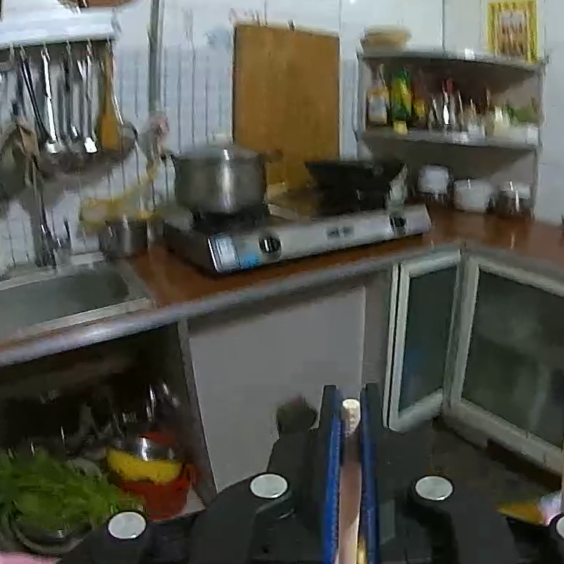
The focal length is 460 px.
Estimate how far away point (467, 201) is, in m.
1.820
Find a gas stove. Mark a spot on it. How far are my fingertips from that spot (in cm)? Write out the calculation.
Where the fingertips would meet: at (347, 407), depth ≈ 13.1 cm
Gas stove: at (286, 229), depth ≈ 104.7 cm
Forward = object depth - fingertip depth = 104.7 - 13.1 = 91.6 cm
Right of the fingertips ≈ -14.5 cm
Down from the fingertips ≈ -17.3 cm
Straight-line distance = √(forward² + right² + down²) = √(91.6² + (-14.5)² + (-17.3)²) = 94.3 cm
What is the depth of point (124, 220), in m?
1.147
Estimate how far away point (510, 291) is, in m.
1.306
